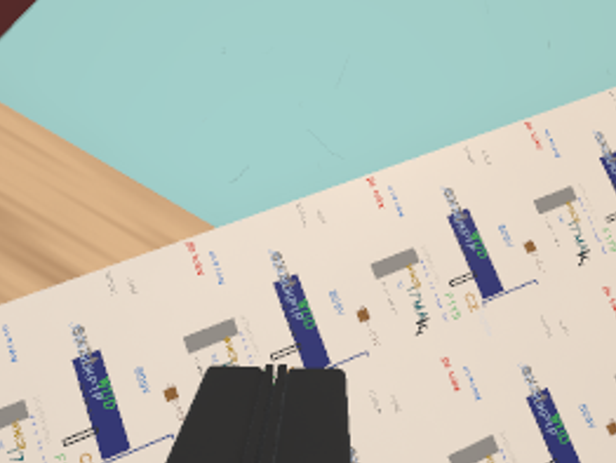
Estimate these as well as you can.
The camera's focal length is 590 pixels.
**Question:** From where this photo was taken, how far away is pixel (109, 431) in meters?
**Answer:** 0.162 m

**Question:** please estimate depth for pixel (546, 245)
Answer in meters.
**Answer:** 0.187 m

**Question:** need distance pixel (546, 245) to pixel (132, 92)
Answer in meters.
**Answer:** 0.138 m

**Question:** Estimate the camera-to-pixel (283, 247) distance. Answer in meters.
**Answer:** 0.176 m

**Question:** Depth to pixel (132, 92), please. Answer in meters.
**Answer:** 0.179 m

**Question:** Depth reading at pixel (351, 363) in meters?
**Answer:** 0.173 m

